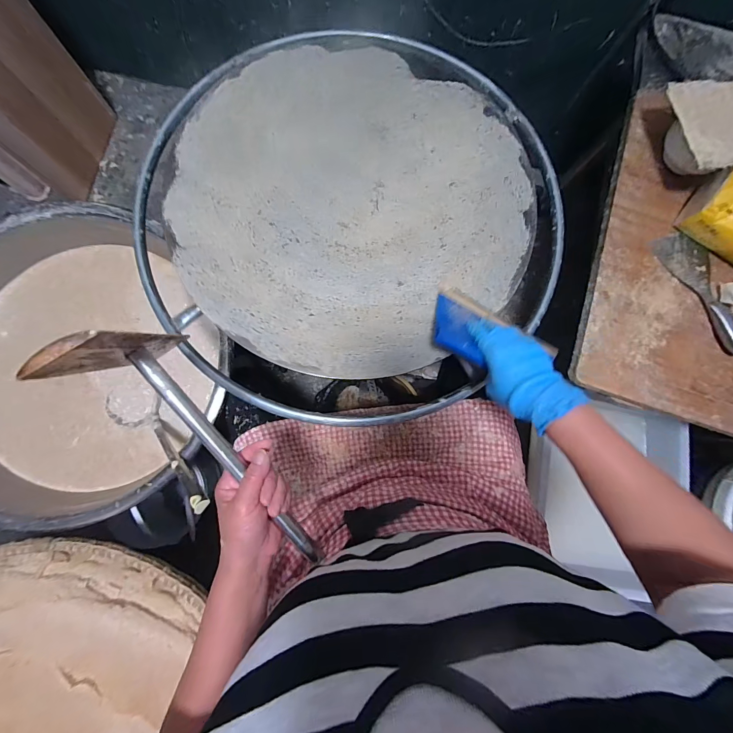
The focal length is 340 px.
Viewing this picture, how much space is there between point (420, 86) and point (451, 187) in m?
0.19

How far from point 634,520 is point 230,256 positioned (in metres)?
0.58

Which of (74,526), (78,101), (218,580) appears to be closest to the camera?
(218,580)

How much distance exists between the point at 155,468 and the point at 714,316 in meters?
1.06

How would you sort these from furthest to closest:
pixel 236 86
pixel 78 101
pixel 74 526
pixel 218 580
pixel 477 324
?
pixel 78 101 → pixel 74 526 → pixel 236 86 → pixel 477 324 → pixel 218 580

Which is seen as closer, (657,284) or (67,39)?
(657,284)

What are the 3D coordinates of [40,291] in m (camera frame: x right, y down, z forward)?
(-0.690, -0.158, 0.709)

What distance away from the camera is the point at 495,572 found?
0.25 m

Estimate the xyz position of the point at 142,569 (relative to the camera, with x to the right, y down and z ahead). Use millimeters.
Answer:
(-384, 347, 586)

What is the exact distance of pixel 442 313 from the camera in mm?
481

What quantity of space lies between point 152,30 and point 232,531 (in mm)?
1365

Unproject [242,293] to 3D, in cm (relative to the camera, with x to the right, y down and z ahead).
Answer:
(-18.5, -10.8, 50.0)

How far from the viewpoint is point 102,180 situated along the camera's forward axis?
3.411 feet

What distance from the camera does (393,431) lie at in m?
0.63

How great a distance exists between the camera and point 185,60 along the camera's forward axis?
3.350ft

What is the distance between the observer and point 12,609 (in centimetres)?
54.2

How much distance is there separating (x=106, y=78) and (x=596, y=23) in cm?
139.8

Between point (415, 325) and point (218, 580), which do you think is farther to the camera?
point (415, 325)

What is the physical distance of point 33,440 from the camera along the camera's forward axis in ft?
2.24

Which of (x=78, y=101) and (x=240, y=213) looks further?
(x=78, y=101)

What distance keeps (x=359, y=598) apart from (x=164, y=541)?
2.484 ft

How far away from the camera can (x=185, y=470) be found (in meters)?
0.59

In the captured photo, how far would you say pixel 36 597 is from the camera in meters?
0.55
